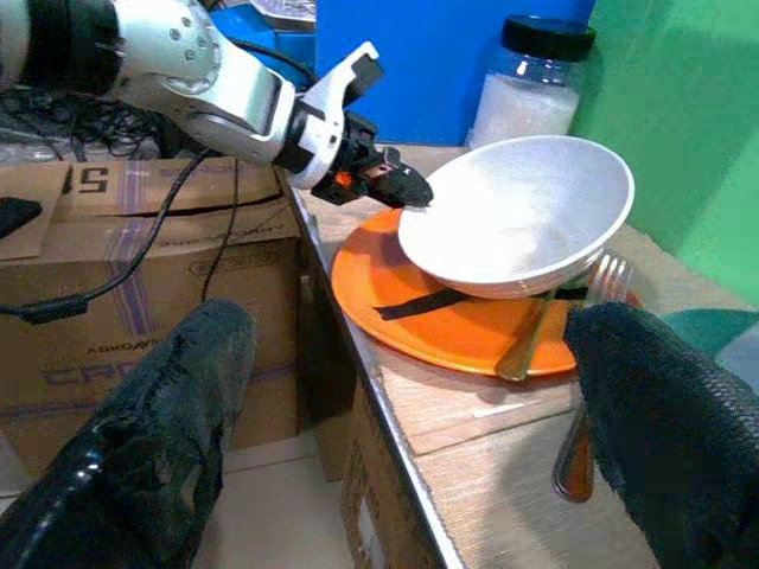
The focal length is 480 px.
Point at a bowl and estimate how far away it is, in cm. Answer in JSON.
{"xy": [523, 213], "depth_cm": 39.2}
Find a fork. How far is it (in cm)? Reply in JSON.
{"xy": [573, 468], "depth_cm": 25.7}
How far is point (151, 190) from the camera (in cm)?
82.6
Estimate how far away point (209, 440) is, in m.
0.077
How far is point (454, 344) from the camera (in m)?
0.314
